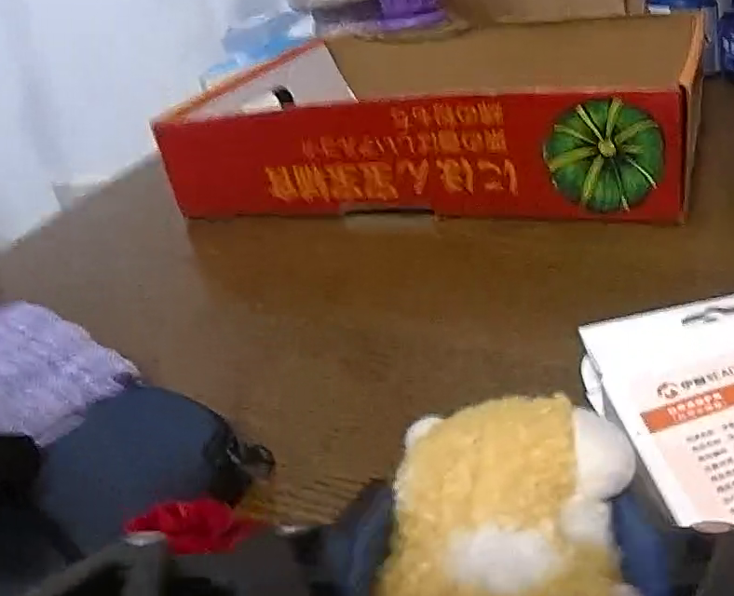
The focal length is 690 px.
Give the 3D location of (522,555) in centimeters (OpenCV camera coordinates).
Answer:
(2.4, 4.2, 10.4)

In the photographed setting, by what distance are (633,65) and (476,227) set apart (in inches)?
9.33

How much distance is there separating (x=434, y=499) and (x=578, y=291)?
18.3 centimetres

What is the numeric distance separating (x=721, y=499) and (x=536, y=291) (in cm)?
15.1

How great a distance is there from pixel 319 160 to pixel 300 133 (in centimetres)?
1.9

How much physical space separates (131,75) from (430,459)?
1054mm

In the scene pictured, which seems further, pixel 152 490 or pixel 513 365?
pixel 513 365

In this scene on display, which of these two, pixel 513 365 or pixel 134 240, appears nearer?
pixel 513 365

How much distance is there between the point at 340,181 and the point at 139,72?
0.775m

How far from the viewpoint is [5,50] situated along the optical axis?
121.0 cm

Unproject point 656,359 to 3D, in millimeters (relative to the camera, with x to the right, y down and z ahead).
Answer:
(86, 18, 194)

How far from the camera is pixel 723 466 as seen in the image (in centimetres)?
15.3

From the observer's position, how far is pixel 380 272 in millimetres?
333

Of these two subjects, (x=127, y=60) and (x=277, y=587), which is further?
(x=127, y=60)

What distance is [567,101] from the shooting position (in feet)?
0.982

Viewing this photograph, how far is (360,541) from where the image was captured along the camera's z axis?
10.3 centimetres

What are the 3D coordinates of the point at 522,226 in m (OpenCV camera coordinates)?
(0.077, -0.036, 0.342)

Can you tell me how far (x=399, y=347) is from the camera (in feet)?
0.901

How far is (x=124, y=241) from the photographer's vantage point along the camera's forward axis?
0.462m

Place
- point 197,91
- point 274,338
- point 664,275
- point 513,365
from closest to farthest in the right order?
point 513,365
point 664,275
point 274,338
point 197,91

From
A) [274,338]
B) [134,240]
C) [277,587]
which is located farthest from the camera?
[134,240]

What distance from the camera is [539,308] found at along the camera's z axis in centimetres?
27.6

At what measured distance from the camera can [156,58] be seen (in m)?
0.972
